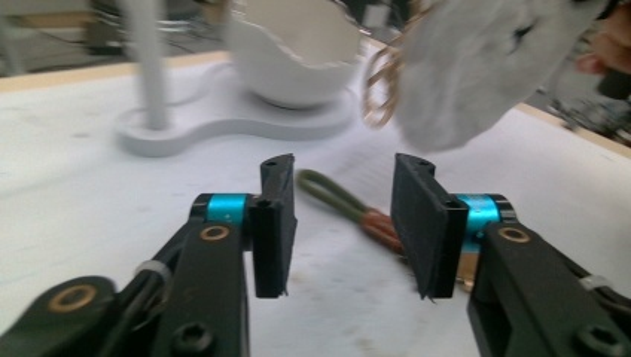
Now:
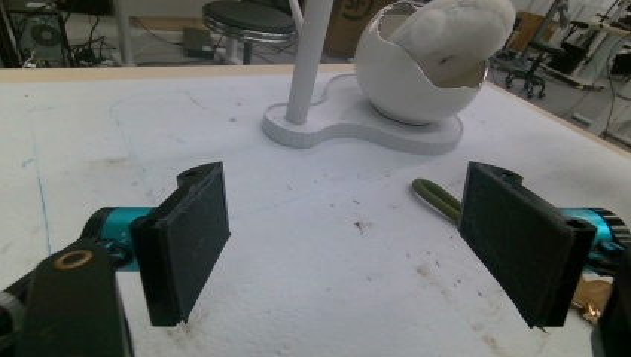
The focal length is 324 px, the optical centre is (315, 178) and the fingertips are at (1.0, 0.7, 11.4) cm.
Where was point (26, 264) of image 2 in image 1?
out of view
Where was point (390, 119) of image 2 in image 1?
[277, 107]
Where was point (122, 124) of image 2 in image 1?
out of view
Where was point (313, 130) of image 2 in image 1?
[177, 133]
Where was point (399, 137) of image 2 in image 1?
[283, 126]
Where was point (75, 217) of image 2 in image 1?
out of view
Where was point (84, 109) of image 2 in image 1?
out of view
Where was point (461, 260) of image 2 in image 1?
[342, 256]
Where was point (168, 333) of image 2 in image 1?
out of view
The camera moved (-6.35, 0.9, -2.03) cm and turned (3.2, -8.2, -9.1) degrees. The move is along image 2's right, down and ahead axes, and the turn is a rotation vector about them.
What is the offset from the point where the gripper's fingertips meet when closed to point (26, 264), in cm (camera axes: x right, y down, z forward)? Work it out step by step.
Same point in image 1: out of view, so can't triangulate
Estimated depth ≈ 15.4 cm
Right of the camera ≈ -13.9 cm
Down from the camera ≈ 4.1 cm
From the fingertips = (right, down, depth) - fingertips = (-13.9, 4.1, 15.4) - (1.0, 0.7, 11.4) = (-14.9, 3.4, 4.0) cm
If I closed now, would that point be between the fingertips? no
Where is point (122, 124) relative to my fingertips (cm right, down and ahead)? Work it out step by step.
Same point in image 1: out of view, so can't triangulate
Estimated depth ≈ 25.7 cm
Right of the camera = (x - centre x) · depth / focal length = (122 - 315) · 25.7 / 324 = -15.3 cm
Down from the camera = (y - centre y) · depth / focal length = (124 - 178) · 25.7 / 324 = -4.3 cm
From the fingertips = (right, down, depth) - fingertips = (-15.3, -4.3, 25.7) - (1.0, 0.7, 11.4) = (-16.3, -5.0, 14.3) cm
If I closed now, would that point be between the fingertips? no
